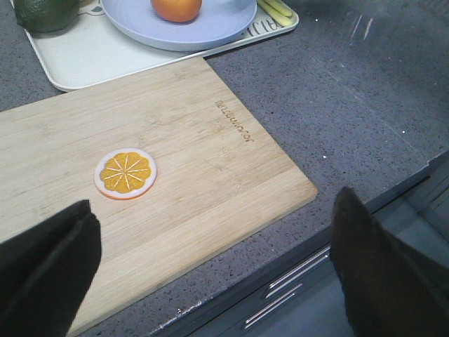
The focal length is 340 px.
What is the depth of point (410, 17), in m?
0.60
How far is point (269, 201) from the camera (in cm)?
32.9
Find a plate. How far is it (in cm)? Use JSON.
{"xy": [222, 20], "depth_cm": 53.3}
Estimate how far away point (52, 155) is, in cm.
33.3
